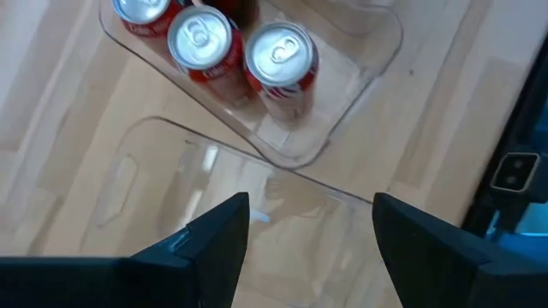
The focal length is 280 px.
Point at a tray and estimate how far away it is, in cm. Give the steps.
Pixel: (177, 172)
Endpoints: (104, 181), (379, 274)
Size in pixels = √((379 − 104)² + (274 − 181)²) = 290 px
True size ≈ 36.6 cm
Distance = focal length × true size / size in pixels = 280 × 36.6 / 290 = 35.3 cm
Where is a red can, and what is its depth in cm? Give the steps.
Pixel: (204, 37)
Endpoints: (192, 80), (239, 31)
Size in pixels = √((239 − 192)² + (80 − 31)²) = 68 px
True size ≈ 5.7 cm
Distance = focal length × true size / size in pixels = 280 × 5.7 / 68 = 23.5 cm
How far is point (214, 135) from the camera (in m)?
0.351
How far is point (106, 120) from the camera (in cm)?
36.4
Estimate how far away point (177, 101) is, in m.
0.356
